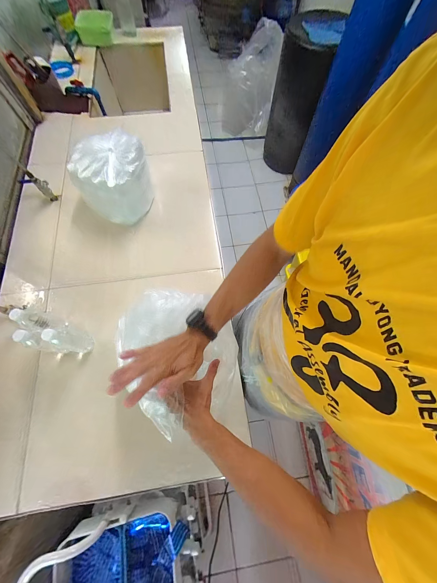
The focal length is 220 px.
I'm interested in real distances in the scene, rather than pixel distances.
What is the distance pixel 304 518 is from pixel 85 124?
1557 mm

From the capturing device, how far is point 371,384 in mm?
210

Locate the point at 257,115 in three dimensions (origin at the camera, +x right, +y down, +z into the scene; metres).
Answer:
(0.360, -1.630, 2.032)

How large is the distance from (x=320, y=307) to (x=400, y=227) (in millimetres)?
145

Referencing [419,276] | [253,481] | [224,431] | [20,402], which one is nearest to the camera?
[419,276]

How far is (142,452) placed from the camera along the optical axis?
1.928 ft

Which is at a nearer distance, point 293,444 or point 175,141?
point 293,444

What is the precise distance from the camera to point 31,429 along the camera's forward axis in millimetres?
601

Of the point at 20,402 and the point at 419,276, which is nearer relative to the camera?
the point at 419,276

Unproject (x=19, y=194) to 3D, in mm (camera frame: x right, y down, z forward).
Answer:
(-791, -383, 870)

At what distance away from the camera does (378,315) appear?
0.208 metres

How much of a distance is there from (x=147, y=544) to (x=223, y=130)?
2960 mm

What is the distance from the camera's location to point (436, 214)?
15.6 centimetres

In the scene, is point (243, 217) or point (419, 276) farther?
point (243, 217)

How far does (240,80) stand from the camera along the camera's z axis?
5.999 feet

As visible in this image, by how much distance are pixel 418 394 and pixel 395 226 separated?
134 mm

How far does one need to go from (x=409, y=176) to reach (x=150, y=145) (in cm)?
157.0

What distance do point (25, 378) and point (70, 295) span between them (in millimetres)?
281

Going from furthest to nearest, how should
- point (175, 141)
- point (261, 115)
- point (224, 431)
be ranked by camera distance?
point (261, 115)
point (175, 141)
point (224, 431)

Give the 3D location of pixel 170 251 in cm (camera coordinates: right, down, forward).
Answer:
(-29.8, -24.4, 135.2)

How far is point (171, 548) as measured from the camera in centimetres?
56.9

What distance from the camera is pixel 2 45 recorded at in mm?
909

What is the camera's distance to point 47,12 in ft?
3.548
